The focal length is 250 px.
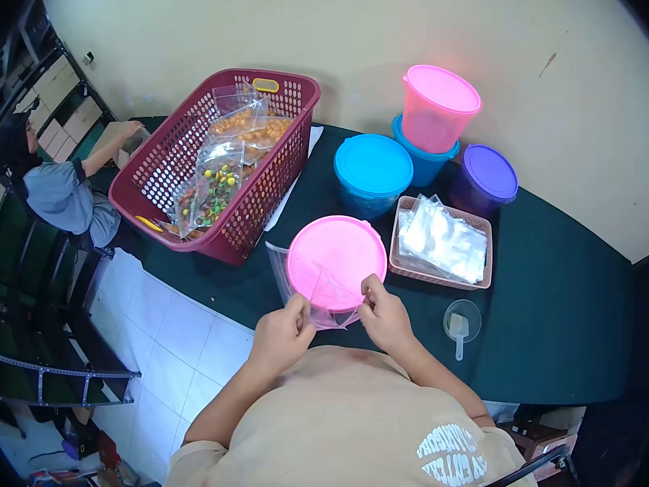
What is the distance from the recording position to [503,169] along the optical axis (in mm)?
613

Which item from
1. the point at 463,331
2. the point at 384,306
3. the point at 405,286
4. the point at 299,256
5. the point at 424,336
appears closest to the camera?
the point at 384,306

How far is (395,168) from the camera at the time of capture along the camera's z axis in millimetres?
620

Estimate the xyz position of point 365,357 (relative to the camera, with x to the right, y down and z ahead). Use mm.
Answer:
(73, 204, 411)

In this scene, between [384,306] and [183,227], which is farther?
[183,227]

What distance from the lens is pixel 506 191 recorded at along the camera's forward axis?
0.59 meters

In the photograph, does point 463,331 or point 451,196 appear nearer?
point 463,331

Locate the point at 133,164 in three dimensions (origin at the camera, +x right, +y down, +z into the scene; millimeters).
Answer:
(-548, -228, 529)

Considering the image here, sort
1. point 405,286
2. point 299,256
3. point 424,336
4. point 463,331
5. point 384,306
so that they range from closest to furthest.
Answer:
point 384,306 < point 299,256 < point 463,331 < point 424,336 < point 405,286

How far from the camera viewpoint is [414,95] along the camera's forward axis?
541mm

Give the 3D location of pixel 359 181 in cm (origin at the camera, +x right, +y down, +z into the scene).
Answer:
(9.0, -16.1, 62.6)

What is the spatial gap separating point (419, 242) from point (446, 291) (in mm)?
180

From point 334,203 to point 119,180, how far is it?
65.2cm

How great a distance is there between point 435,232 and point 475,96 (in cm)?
40.8

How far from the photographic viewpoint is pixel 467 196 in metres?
0.74

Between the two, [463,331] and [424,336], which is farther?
[424,336]

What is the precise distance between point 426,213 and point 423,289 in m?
0.23

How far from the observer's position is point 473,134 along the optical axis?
0.69 metres

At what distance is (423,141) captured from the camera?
0.63 meters

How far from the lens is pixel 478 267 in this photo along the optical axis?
63.0 centimetres

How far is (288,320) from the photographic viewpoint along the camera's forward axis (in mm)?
327

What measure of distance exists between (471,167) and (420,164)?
0.20m

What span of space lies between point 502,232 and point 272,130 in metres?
0.81
